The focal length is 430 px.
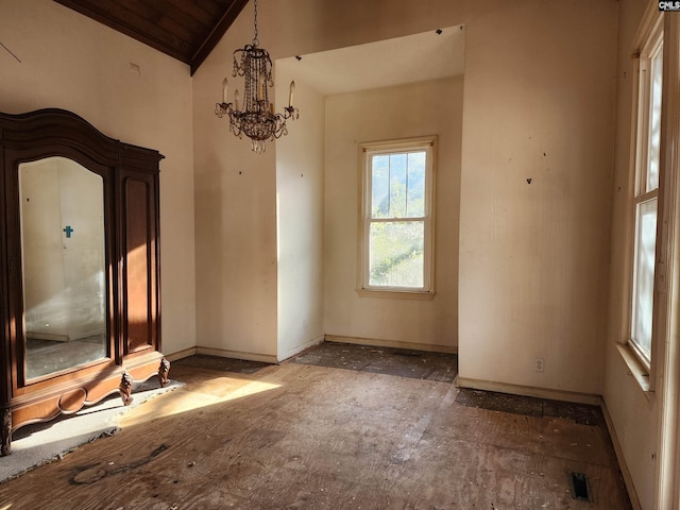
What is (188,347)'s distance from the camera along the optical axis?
4941 millimetres

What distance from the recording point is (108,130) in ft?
12.9

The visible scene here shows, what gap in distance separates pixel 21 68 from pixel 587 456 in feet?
15.6

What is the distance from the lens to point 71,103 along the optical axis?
3.59m

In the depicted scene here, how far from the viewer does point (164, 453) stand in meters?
2.72

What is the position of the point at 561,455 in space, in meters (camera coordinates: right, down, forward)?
(1.38, 1.25, 2.69)

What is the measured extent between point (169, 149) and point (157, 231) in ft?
3.95

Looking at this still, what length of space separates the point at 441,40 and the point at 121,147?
2.95m

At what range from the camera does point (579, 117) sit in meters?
3.41

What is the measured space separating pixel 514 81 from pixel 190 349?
428 centimetres

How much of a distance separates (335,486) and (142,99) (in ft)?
12.8

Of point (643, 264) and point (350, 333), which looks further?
point (350, 333)

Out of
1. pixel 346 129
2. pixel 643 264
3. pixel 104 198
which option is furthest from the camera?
pixel 346 129

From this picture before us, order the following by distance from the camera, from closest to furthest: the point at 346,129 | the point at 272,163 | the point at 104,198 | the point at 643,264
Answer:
1. the point at 643,264
2. the point at 104,198
3. the point at 272,163
4. the point at 346,129

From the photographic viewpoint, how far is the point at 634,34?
8.79ft

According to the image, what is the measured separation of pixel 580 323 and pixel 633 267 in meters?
0.88

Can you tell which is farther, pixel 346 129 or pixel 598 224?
pixel 346 129

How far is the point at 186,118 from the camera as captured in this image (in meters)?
4.80

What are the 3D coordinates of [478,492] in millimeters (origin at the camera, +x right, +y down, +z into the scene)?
(738, 1264, 2299)

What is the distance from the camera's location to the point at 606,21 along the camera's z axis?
3.31 meters

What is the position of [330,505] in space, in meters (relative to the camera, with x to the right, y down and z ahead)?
(-0.05, 1.27, 2.19)

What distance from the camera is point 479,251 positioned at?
147 inches

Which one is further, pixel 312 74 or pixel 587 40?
pixel 312 74
